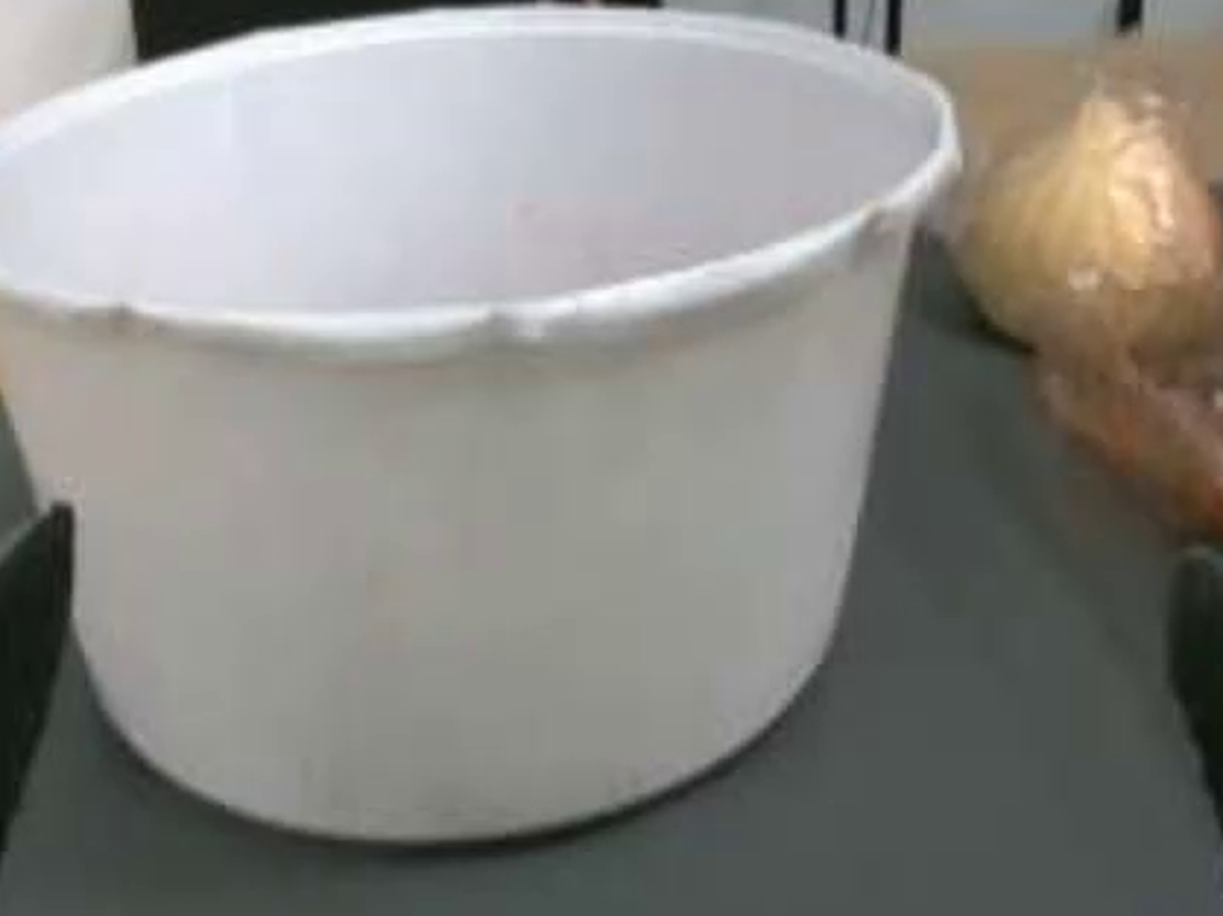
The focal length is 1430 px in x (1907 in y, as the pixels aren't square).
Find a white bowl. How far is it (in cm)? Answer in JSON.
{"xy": [443, 349], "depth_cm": 24.0}
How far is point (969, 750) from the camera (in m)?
0.31
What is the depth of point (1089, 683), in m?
0.33
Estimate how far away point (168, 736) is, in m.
0.31
